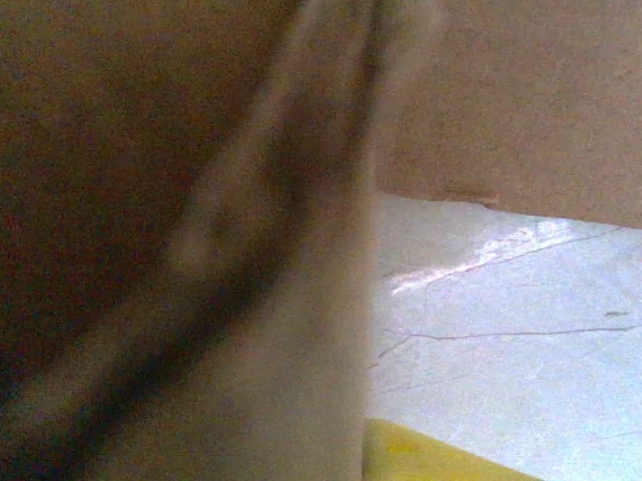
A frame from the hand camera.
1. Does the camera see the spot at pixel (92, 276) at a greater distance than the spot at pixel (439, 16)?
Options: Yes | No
Yes
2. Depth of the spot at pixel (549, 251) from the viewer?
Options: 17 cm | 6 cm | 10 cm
10 cm
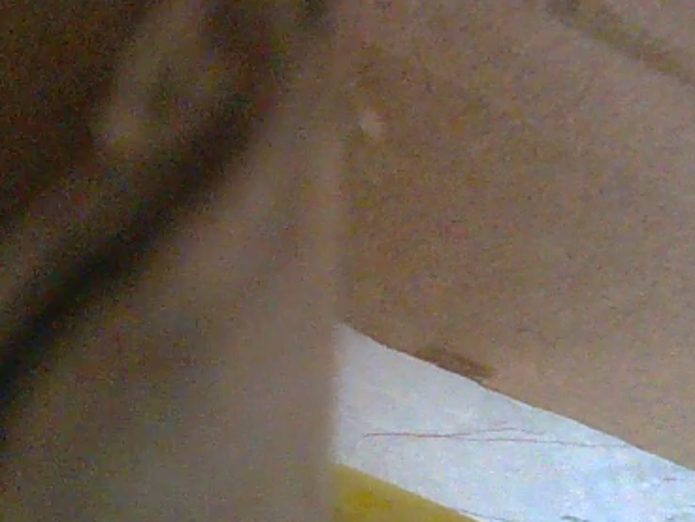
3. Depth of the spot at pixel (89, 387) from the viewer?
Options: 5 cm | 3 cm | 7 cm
7 cm
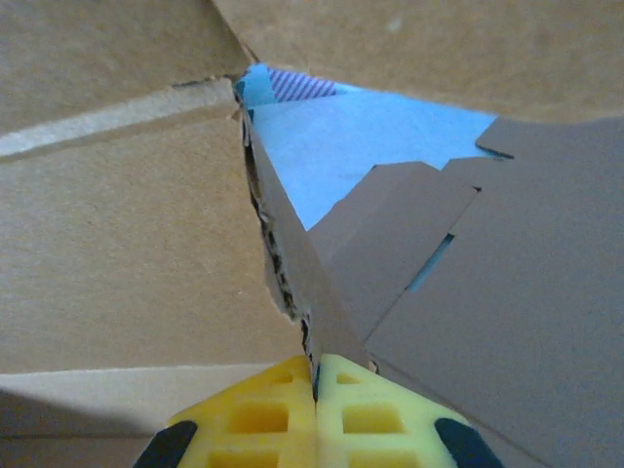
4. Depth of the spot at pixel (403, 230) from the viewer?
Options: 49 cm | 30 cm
30 cm
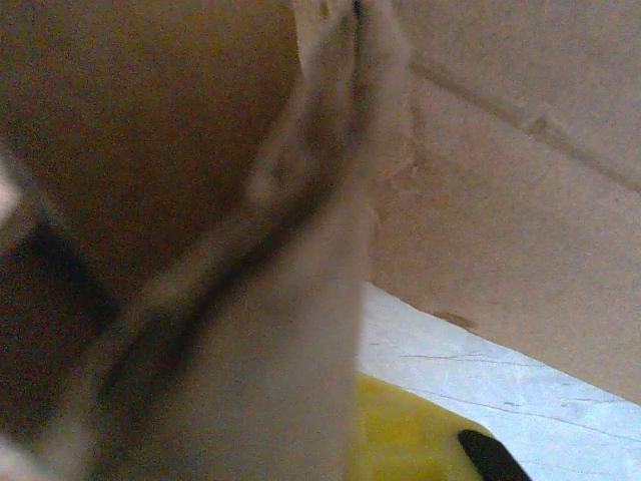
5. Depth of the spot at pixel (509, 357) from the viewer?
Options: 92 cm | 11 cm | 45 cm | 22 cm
11 cm
